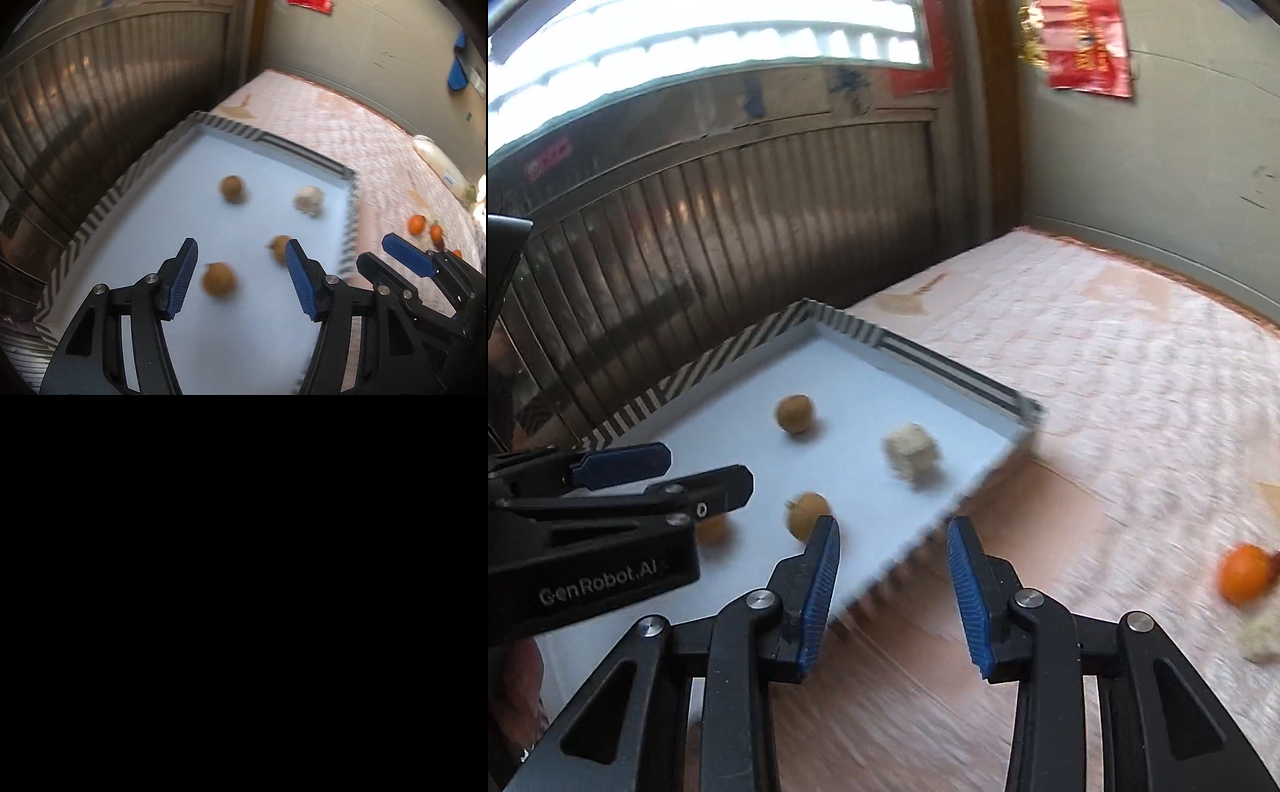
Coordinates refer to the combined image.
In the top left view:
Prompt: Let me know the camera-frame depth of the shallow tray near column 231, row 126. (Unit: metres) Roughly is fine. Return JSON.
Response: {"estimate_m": 0.23}

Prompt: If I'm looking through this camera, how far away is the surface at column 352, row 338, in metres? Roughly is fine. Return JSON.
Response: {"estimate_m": 0.12}

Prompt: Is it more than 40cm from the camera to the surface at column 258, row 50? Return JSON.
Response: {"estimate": true}

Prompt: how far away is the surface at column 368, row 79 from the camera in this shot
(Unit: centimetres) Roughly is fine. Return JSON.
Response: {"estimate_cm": 49}

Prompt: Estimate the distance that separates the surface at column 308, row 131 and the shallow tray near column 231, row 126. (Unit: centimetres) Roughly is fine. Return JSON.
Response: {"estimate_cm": 15}

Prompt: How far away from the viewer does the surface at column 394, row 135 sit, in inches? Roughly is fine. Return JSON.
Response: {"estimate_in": 15}

